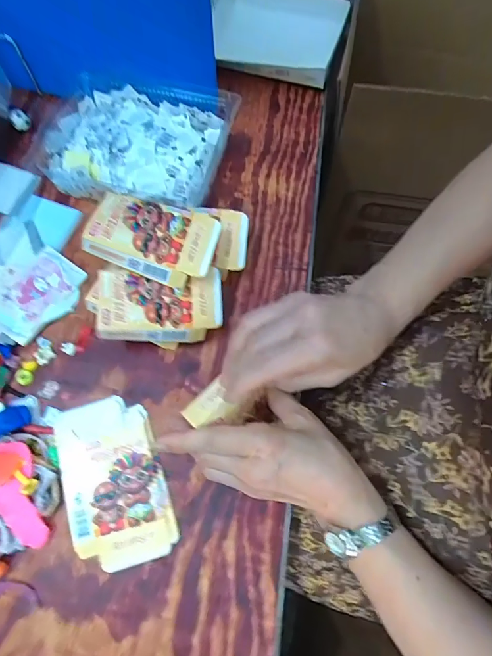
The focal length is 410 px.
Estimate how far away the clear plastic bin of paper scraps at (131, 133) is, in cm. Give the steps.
Endpoints: (38, 131), (223, 153)
Actual size ≈ 22.8 cm
Size in the image = sqrt((223 - 38)^2 + (153 - 131)^2) = 186 px
Distance from the camera = focal length * actual size / size in the image = 410 * 22.8 / 186 = 50.3 cm
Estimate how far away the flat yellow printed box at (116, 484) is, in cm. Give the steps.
Endpoints: (91, 402), (133, 566)
Actual size ≈ 16.2 cm
Size in the image = sqrt((133 - 91)^2 + (566 - 402)^2) = 169 px
Distance from the camera = focal length * actual size / size in the image = 410 * 16.2 / 169 = 39.3 cm
